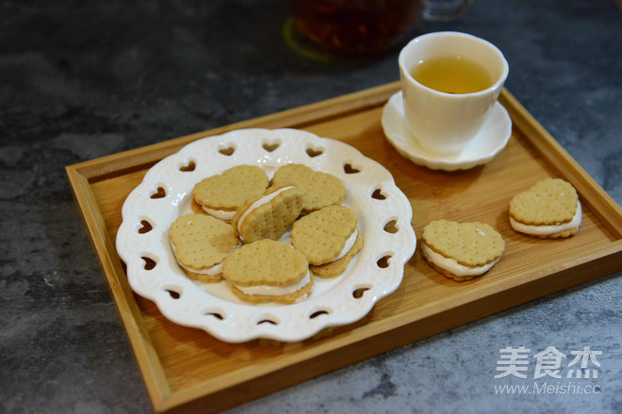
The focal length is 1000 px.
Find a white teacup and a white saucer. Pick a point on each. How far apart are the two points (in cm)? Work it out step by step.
White teacup: pixel (447, 106), depth ≈ 72.4 cm
White saucer: pixel (453, 161), depth ≈ 75.7 cm
Difference across the image ≈ 3.9 cm
Depth difference = 75.7 - 72.4 = 3.3 cm
Total distance = √(difference across the image² + depth difference²) = √(3.9² + 3.3²) = 5.1 cm
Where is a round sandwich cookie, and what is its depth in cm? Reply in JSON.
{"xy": [269, 273], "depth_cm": 65.6}
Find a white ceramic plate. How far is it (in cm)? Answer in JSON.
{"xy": [218, 295], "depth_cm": 66.8}
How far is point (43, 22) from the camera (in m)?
0.985
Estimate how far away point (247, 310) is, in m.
0.653
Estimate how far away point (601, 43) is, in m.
0.971
